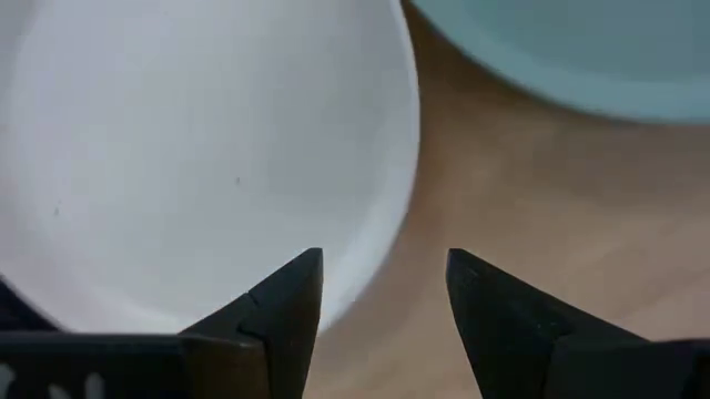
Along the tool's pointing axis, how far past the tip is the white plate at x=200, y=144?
4.4 cm
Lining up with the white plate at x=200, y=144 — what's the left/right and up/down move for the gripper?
Left: 7.2 cm, then up: 2.8 cm
